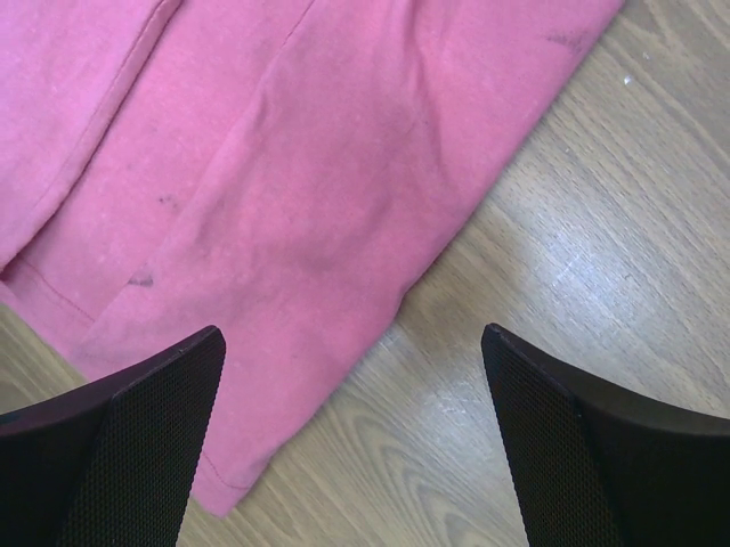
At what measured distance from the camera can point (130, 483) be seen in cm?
9.2

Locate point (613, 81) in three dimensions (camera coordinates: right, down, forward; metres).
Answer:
(0.099, -0.079, 0.180)

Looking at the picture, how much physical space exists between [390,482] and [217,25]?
23.6 centimetres

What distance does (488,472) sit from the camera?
216 mm

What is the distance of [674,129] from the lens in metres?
0.18

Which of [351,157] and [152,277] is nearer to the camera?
[351,157]

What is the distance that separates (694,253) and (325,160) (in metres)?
0.16

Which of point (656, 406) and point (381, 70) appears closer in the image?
point (656, 406)

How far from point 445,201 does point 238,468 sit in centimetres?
18.0

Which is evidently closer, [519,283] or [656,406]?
[656,406]

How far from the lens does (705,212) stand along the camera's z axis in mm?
181

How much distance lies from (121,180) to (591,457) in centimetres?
23.6

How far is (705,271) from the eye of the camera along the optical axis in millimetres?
184

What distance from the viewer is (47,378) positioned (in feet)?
0.86

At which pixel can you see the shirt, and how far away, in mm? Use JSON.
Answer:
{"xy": [298, 171], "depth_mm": 205}

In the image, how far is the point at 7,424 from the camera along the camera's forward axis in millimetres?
72

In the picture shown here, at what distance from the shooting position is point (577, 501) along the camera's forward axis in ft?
0.27

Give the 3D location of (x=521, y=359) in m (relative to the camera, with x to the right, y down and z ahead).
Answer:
(0.039, 0.021, 0.112)
